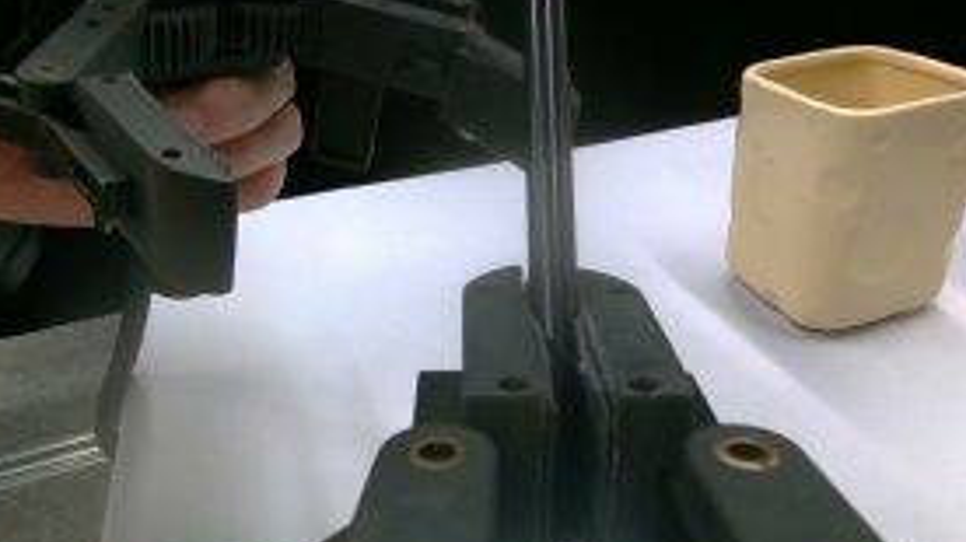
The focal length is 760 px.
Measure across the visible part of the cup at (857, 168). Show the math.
Actual size ≈ 13.6 cm
Opposite edges: (838, 327), (873, 46)
Apparent size = √((873 - 838)² + (327 - 46)²) = 283 px
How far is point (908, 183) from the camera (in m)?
0.31
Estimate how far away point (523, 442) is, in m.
0.08
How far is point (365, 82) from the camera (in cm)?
20.8
